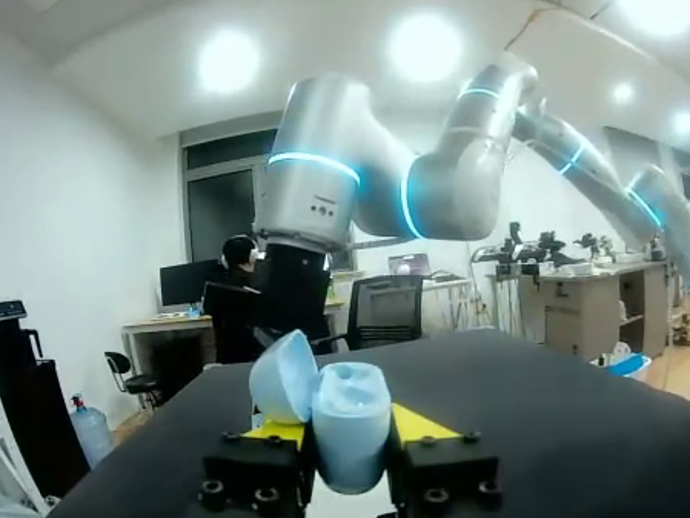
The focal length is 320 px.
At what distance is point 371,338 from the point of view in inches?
66.08

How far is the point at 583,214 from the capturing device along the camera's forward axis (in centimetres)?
272.4

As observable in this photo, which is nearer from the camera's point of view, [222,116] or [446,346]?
[446,346]

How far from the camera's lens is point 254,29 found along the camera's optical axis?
1.689 m

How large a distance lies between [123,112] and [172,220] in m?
1.158

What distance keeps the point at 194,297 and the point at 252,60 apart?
1.894m

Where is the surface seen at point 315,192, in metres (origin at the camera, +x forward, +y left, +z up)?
(0.289, 0.026, 0.060)

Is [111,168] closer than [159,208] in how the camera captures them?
Yes

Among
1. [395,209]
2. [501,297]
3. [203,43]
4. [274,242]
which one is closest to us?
[274,242]

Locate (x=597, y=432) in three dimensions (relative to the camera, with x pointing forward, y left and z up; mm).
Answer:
(201, -239, -158)

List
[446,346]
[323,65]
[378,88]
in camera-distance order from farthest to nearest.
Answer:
[378,88]
[323,65]
[446,346]

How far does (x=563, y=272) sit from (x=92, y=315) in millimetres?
2955

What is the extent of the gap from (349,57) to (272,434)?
102.36 inches

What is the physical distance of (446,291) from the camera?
2624mm

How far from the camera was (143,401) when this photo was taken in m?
2.001

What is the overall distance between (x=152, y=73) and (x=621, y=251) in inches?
162.89

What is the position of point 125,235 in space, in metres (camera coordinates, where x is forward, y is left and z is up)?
(2.185, 1.778, 0.223)

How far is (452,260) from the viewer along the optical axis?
2.783m

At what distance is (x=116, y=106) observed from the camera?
77.29 inches

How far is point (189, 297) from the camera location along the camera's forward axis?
2405mm

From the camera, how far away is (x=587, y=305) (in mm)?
1316

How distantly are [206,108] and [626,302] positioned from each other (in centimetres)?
354.6

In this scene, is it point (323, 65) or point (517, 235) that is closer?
point (517, 235)
